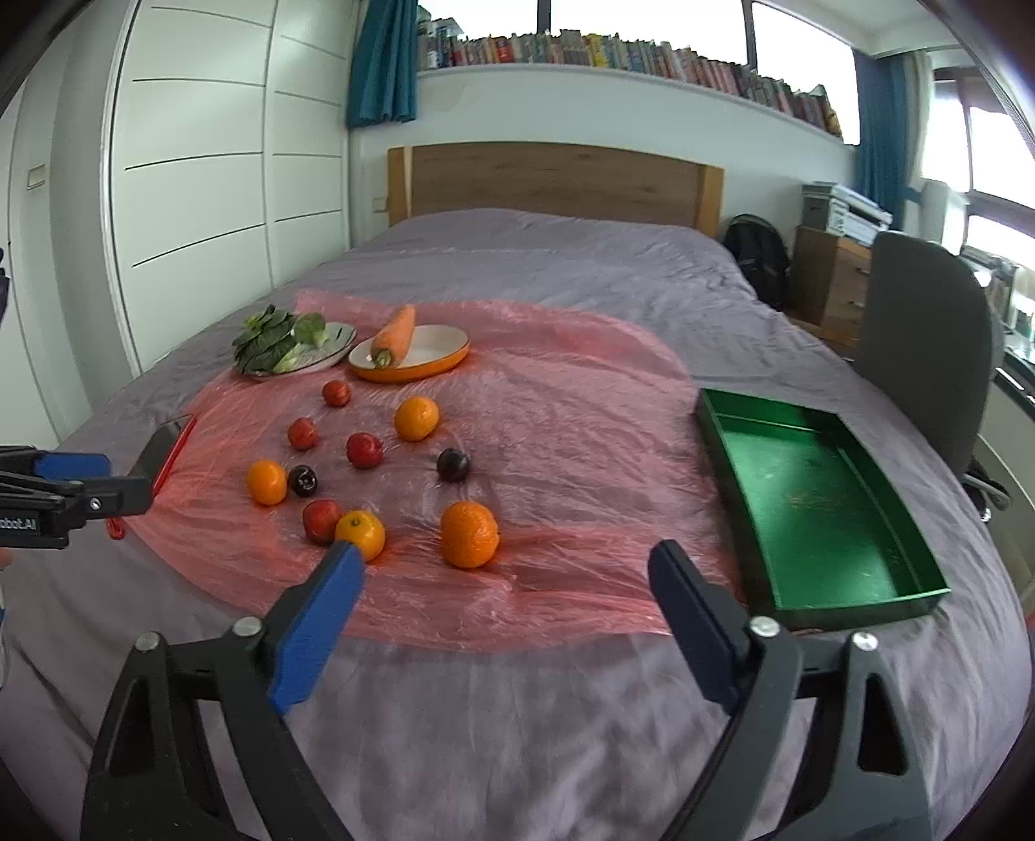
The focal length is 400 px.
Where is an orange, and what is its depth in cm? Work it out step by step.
Pixel: (469, 524)
Edge pixels: (469, 501), (469, 568)
Span in pixels = 568 - 501 = 67 px
Actual span ≈ 4.5 cm
Distance = focal length · actual span / span in pixels = 400 · 4.5 / 67 = 26.9 cm
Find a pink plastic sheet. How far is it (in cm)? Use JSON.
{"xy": [569, 410], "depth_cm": 40.0}
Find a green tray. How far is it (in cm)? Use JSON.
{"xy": [832, 553], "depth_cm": 24.5}
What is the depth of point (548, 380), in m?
0.457
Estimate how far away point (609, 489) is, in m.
0.306
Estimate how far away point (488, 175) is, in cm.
152.2
